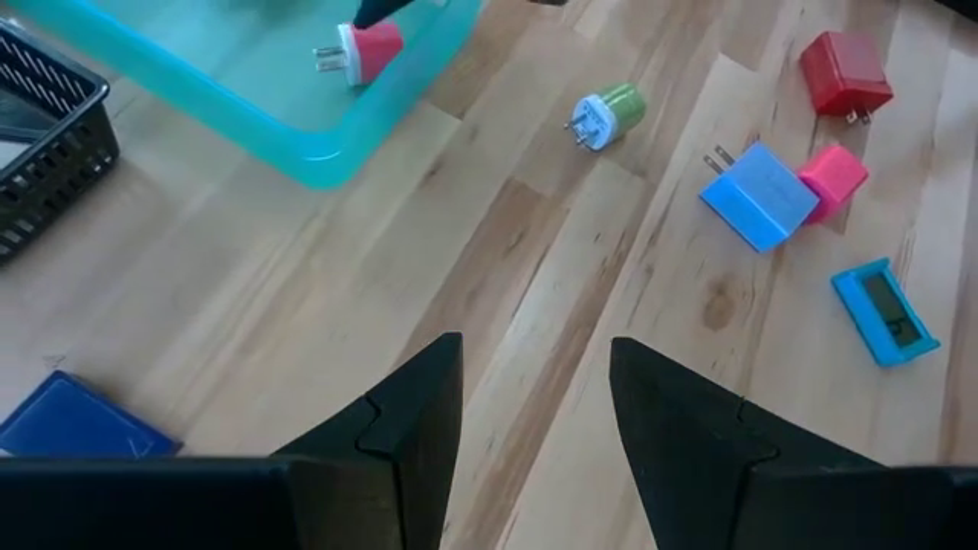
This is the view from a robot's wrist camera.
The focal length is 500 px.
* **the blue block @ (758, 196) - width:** 54 millimetres
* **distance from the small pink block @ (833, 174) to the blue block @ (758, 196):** 57 millimetres
